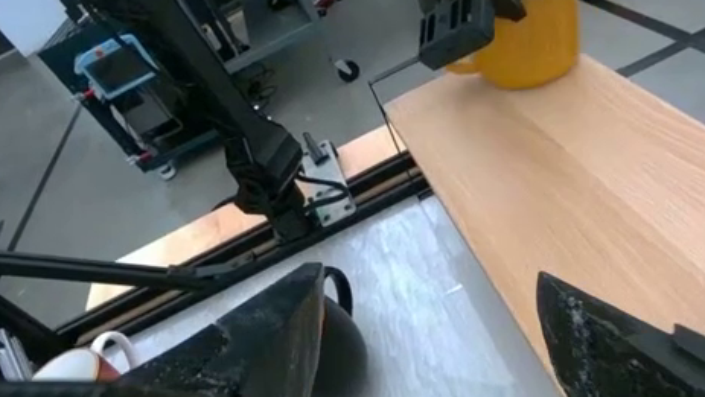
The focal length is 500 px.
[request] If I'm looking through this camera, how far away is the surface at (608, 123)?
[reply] around 38.6 cm
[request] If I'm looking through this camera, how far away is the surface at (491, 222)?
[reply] around 36.4 cm
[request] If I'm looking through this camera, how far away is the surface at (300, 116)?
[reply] around 269.2 cm
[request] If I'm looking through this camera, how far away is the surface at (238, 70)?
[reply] around 289.3 cm
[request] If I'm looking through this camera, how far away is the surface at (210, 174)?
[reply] around 262.3 cm
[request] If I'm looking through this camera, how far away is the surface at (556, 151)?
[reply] around 38.8 cm
